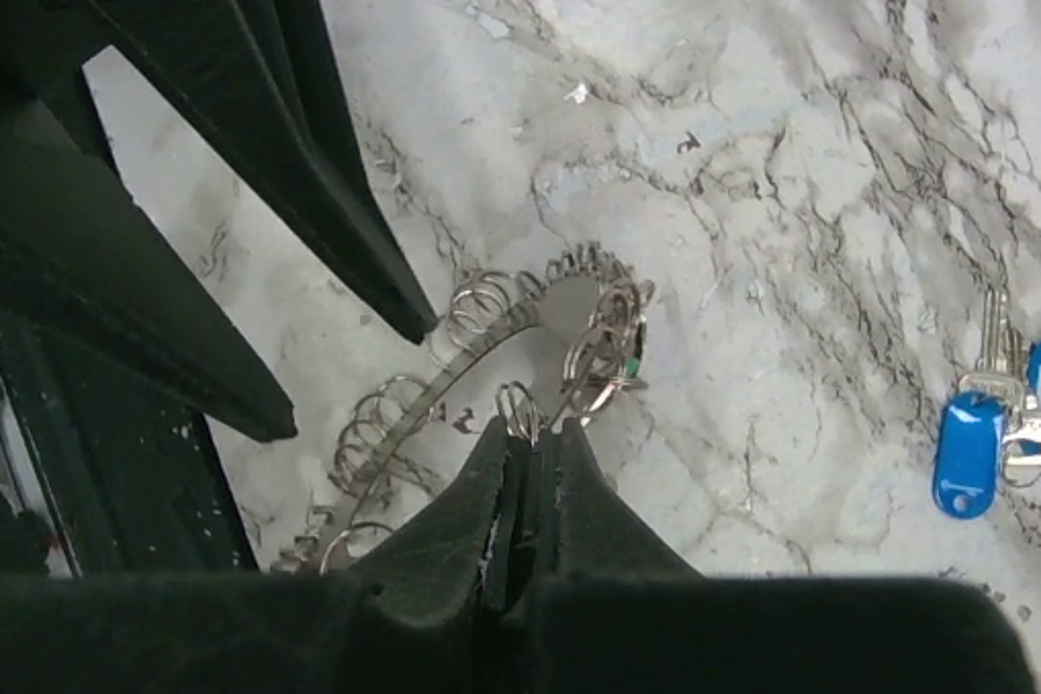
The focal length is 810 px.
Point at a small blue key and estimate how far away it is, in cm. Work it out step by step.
Position in the image: (974, 416)
Edge pixels: (960, 519), (978, 393)
Span in the image = √((978 − 960)² + (519 − 393)²) = 127 px
True span ≈ 4.9 cm
Depth = focal length × true span ÷ span in the image = 810 × 4.9 ÷ 127 = 31.3 cm
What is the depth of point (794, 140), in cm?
30.8
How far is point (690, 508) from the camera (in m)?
0.307
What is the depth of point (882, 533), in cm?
30.9
